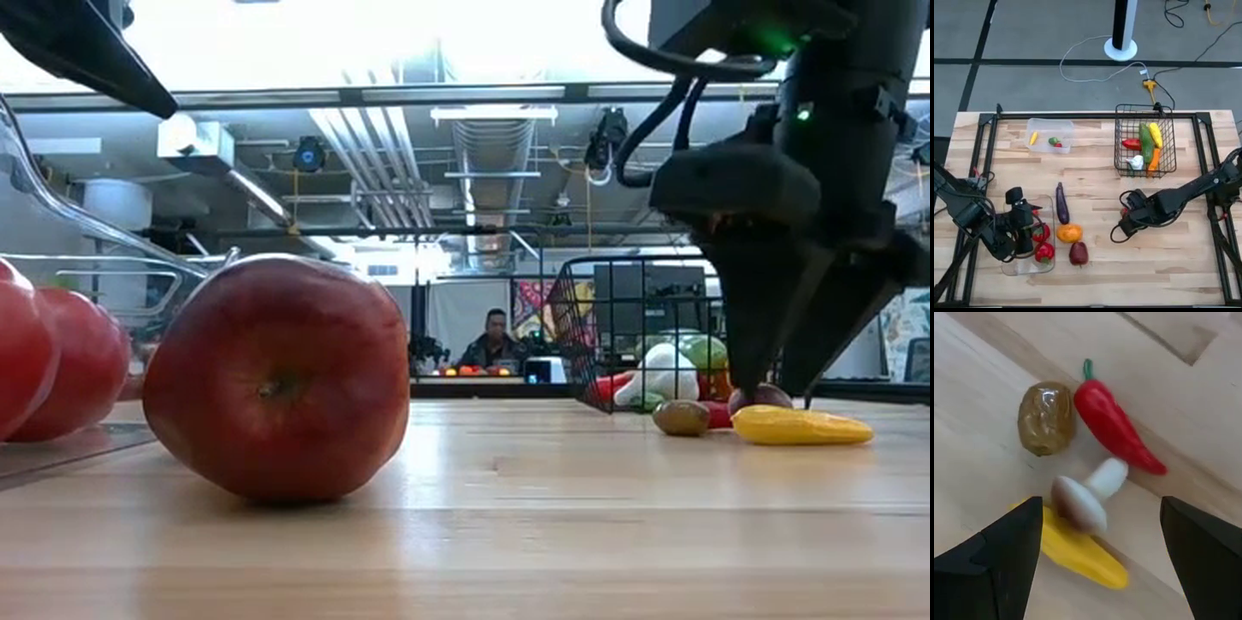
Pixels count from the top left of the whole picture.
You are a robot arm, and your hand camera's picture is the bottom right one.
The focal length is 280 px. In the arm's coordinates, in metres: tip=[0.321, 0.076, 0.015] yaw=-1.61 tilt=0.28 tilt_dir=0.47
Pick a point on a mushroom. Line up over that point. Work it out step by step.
Mushroom: at (1085, 495)
Where the gripper would land: (1109, 505)
Gap right in the image ~ -0.009 m
Gap up in the image ~ 0.006 m
Image right, in the arm's axes = (cos(yaw), sin(yaw)) = (cos(-1.61), sin(-1.61)) = (-0.039, -0.999)
Image up, in the arm's axes = (-sin(yaw), cos(yaw)) = (0.999, -0.039)
Move = gap right * image right + gap up * image up = -0.009 * (-0.039, -0.999) + 0.006 * (0.999, -0.039) = (0.006, 0.009) m
Goal = tip + move = (0.321, 0.076) + (0.006, 0.009) = (0.327, 0.085) m
Distance to move = sqrt(0.006**2 + 0.009**2) = 0.011 m
Lined up to begin with (within 0.02 m)? 0.011 < 0.02, so yes
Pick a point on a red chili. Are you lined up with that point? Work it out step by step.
Red chili: at (1120, 429)
Where the gripper would land: (1109, 505)
Gap right in the image ~ 0.004 m
Gap up in the image ~ 0.032 m
Image right, in the arm's axes = (cos(yaw), sin(yaw)) = (cos(-1.61), sin(-1.61)) = (-0.039, -0.999)
Image up, in the arm's axes = (-sin(yaw), cos(yaw)) = (0.999, -0.039)
Move = gap right * image right + gap up * image up = 0.004 * (-0.039, -0.999) + 0.032 * (0.999, -0.039) = (0.032, -0.005) m
Goal = tip + move = (0.321, 0.076) + (0.032, -0.005) = (0.353, 0.071) m
Distance to move = sqrt(0.032**2 + (-0.005)**2) = 0.032 m
Lined up (within 0.02 m)? 0.032 >= 0.02, so no
